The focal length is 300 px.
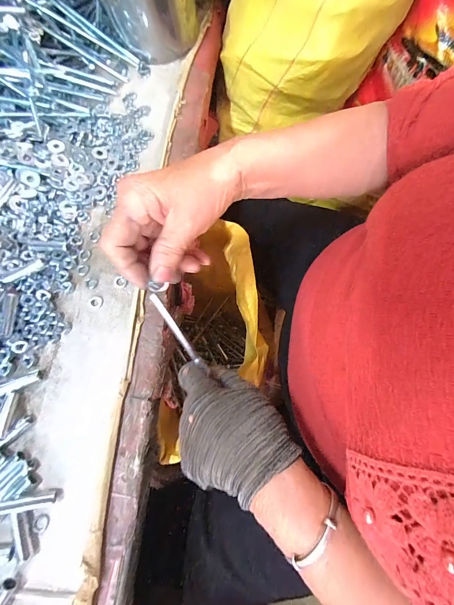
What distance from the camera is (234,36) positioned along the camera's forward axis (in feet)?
1.416

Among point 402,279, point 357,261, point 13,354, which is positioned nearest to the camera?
point 402,279

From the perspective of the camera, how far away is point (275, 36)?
40.3 cm

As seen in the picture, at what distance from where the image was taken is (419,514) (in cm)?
15.0

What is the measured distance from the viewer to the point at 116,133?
39.6 centimetres

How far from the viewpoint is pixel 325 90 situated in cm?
44.2

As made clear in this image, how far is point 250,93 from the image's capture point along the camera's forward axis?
1.534ft

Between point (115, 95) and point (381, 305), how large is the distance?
44.0 cm

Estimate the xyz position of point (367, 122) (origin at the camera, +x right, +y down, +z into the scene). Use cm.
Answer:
(14.0, -17.9, 27.3)

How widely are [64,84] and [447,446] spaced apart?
0.544 meters

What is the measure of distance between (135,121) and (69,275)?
0.225m

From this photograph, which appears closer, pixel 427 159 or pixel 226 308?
pixel 427 159

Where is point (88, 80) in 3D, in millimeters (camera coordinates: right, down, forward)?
(-182, -300, 405)

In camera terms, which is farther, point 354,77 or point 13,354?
point 354,77

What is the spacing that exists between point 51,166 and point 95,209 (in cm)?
7.1

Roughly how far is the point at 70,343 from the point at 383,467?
1.009ft

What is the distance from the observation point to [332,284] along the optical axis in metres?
0.293

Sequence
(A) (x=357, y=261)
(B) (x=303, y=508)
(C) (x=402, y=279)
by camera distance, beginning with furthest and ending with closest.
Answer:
(A) (x=357, y=261) > (B) (x=303, y=508) > (C) (x=402, y=279)

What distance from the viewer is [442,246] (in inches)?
6.68

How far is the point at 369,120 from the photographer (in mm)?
273

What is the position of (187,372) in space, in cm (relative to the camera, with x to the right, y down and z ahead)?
(-3.5, 6.5, 29.1)

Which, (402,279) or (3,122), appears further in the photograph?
(3,122)

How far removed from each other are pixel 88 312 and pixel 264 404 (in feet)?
0.698
